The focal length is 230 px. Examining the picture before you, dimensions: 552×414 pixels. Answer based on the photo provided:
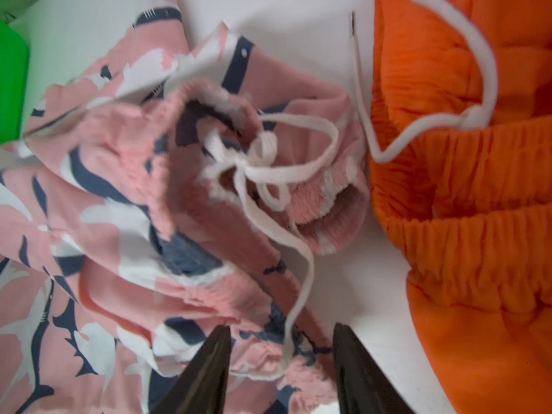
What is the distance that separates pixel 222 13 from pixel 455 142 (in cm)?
20.6

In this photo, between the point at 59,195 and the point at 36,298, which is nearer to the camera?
the point at 59,195

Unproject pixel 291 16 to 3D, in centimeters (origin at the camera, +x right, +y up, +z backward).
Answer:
(1.1, 13.3, -17.3)

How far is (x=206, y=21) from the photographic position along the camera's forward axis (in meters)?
0.205

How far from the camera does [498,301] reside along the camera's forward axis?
9.8 centimetres

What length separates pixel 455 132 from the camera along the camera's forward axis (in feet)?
0.299

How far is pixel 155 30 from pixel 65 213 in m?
0.158

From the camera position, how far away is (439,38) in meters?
0.113

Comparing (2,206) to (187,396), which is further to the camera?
(2,206)

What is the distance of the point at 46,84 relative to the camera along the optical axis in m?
0.314

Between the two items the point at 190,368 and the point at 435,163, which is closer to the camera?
the point at 190,368

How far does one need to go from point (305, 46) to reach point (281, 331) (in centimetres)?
17.4

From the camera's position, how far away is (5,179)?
0.129 metres

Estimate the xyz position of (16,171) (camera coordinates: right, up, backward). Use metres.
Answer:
(-0.141, 0.018, -0.126)

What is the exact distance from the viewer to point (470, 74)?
0.358 feet

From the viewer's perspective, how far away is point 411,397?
0.137 m

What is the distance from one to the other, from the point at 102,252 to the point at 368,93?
0.172 metres
